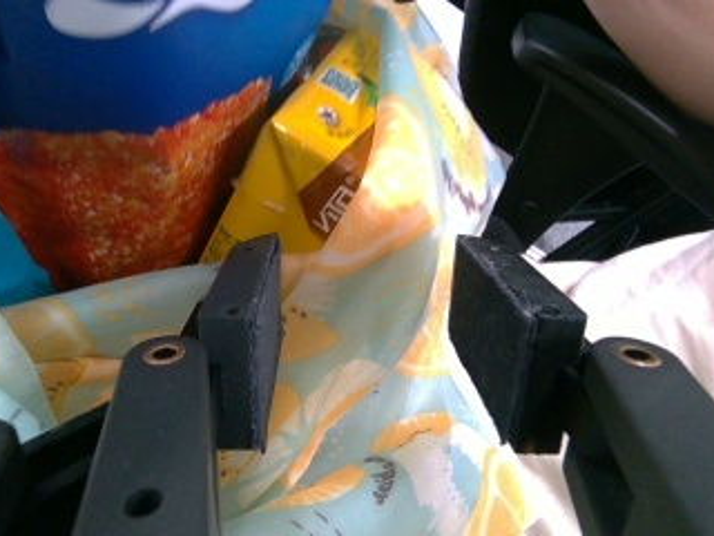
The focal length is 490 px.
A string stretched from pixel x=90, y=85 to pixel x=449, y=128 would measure 0.089 metres.
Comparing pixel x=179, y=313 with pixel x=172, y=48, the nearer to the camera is pixel x=172, y=48.
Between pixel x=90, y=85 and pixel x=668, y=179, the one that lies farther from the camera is pixel x=668, y=179.
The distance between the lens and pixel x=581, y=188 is 0.467 metres.
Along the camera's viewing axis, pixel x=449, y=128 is 0.132 metres out.
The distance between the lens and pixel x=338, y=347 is 0.119 metres.
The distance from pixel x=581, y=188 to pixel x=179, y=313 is 0.448 metres.
